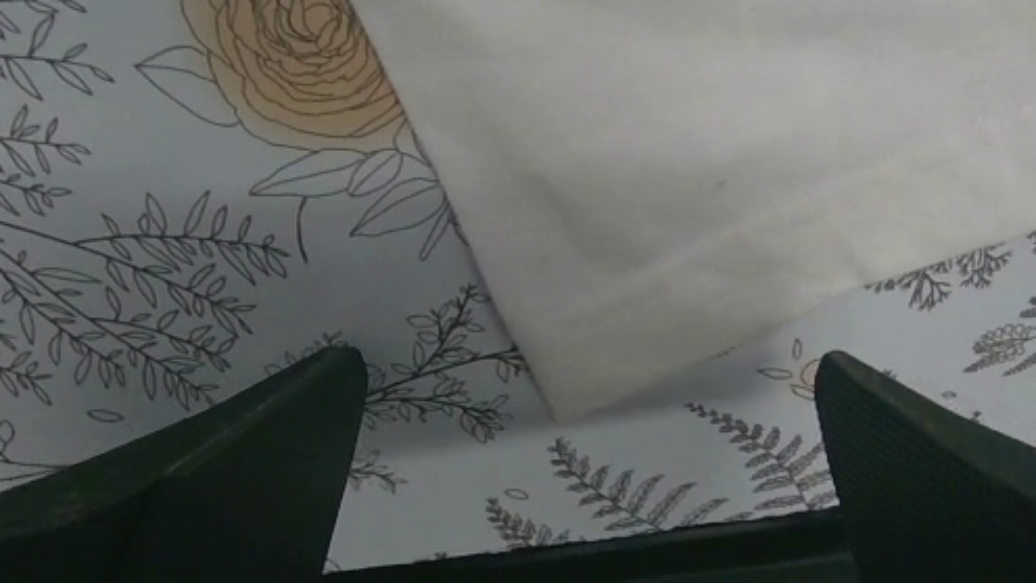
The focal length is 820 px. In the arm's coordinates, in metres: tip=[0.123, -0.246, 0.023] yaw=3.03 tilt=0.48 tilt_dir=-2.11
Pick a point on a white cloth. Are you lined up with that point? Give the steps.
White cloth: at (746, 42)
Spot straight below the gripper: (573, 347)
Offset right in the picture ~ 0.030 m
Offset up in the picture ~ 0.056 m
Picture right, in the arm's axes = (cos(yaw), sin(yaw)) = (cos(3.03), sin(3.03)) = (-0.994, 0.111)
Picture up, in the arm's axes = (-sin(yaw), cos(yaw)) = (-0.111, -0.994)
Move = offset right * picture right + offset up * picture up = 0.030 * (-0.994, 0.111) + 0.056 * (-0.111, -0.994) = (-0.036, -0.052) m
Target = tip + move = (0.123, -0.246) + (-0.036, -0.052) = (0.087, -0.298) m
Length of the move = sqrt((-0.036)**2 + (-0.052)**2) = 0.063 m
Lined up (within 0.02 m)? 0.063 >= 0.02, so no
